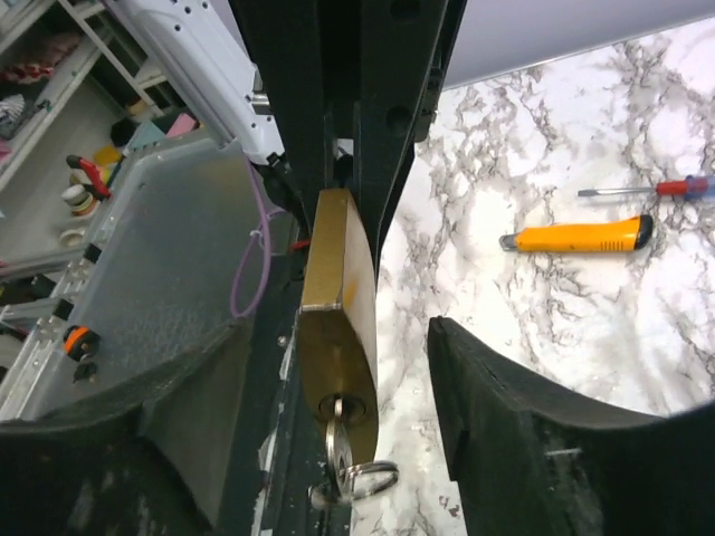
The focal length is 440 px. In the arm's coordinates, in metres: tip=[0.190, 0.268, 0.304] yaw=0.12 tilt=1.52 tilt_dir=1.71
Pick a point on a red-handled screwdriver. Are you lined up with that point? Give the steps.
Red-handled screwdriver: pixel (659, 188)
Where the gripper would land, going straight down: (471, 488)
Error right in the image ~ 0.234 m
Error up in the image ~ 0.255 m
Image right, in the arm's axes = (cos(yaw), sin(yaw)) = (cos(0.12), sin(0.12)) = (0.993, 0.120)
Image up, in the arm's axes = (-sin(yaw), cos(yaw)) = (-0.120, 0.993)
Move = error right * image right + error up * image up = 0.234 * (0.993, 0.120) + 0.255 * (-0.120, 0.993) = (0.202, 0.281) m
Target = tip + move = (0.190, 0.268) + (0.202, 0.281) = (0.392, 0.549) m
Distance to move = sqrt(0.202**2 + 0.281**2) = 0.346 m
Lined up (within 0.02 m)? 0.346 >= 0.02, so no
